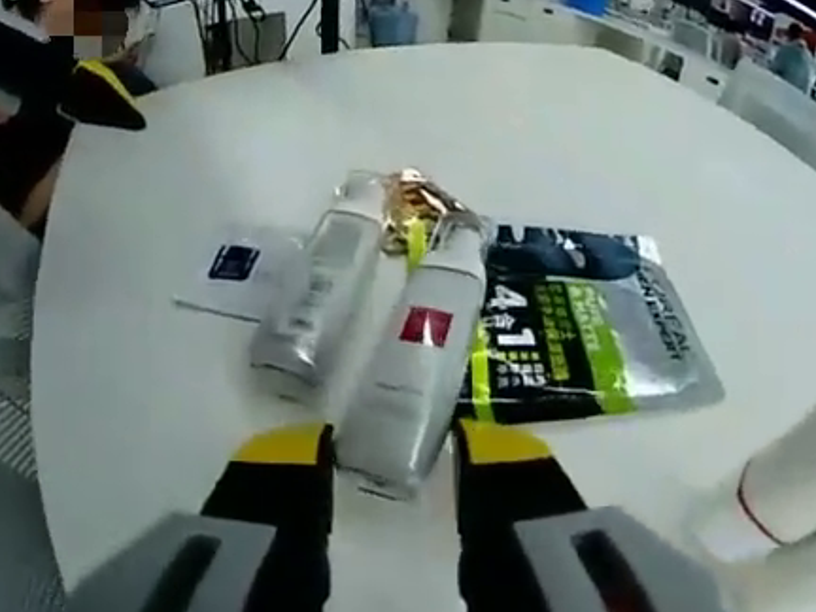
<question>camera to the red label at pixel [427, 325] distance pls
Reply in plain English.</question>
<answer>That's 13.0cm.</answer>
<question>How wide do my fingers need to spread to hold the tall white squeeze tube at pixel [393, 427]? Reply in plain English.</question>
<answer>Just about 2.8cm.</answer>
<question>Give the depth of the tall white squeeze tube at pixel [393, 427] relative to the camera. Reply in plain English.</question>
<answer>10.1cm.</answer>
